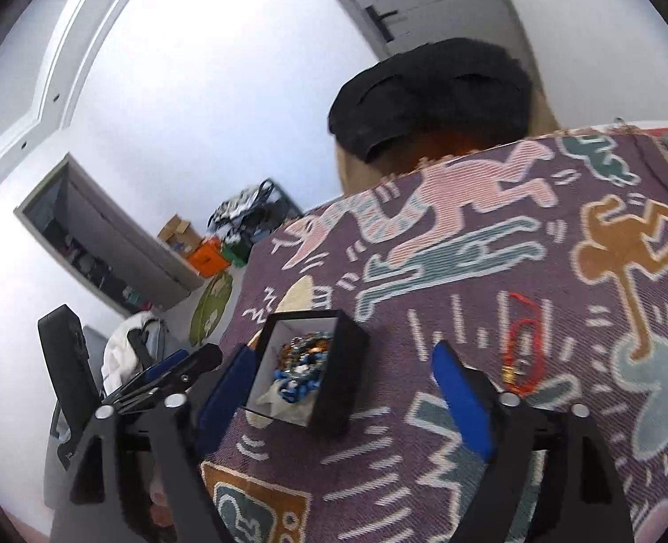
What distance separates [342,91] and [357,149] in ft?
0.60

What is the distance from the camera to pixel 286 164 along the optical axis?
5.764 ft

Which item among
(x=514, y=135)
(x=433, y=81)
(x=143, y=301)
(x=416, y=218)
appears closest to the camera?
(x=416, y=218)

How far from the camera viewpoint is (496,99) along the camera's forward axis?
0.38m

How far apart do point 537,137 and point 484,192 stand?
14.6cm

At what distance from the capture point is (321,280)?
39.3 centimetres

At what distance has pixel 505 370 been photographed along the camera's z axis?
182 millimetres

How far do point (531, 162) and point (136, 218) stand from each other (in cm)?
304.7

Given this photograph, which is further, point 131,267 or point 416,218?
point 131,267

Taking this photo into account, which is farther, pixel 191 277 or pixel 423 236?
pixel 191 277

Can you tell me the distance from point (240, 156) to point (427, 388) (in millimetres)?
1910

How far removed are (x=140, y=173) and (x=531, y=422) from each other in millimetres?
2644

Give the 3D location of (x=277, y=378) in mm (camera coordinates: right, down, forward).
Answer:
(-63, 119, 283)

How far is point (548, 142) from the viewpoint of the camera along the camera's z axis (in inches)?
10.66

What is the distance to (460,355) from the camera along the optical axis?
0.715 feet

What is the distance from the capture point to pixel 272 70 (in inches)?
49.06

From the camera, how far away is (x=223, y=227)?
2033 mm

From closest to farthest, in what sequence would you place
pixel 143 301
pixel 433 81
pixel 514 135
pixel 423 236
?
1. pixel 423 236
2. pixel 514 135
3. pixel 433 81
4. pixel 143 301

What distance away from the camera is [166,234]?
2270mm

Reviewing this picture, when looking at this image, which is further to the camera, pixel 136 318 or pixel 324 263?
pixel 136 318

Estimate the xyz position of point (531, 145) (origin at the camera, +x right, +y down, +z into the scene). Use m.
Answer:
(0.281, -0.181, 0.285)

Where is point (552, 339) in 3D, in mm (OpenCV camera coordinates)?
(185, 58, 171)

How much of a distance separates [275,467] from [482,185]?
0.43 m
